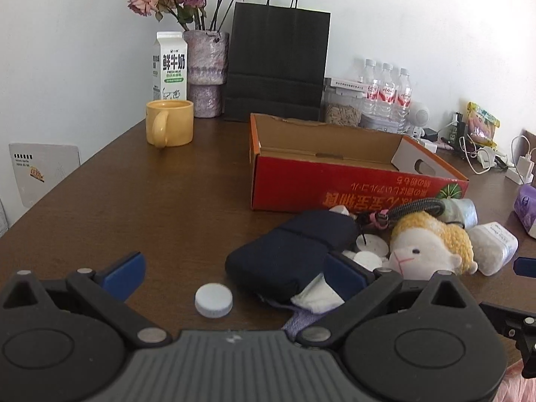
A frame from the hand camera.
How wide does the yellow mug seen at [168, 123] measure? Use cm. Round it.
Around 9cm, I'd say.
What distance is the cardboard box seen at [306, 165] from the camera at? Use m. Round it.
The depth is 0.30m.
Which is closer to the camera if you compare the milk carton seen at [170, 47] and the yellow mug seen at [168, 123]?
It's the yellow mug.
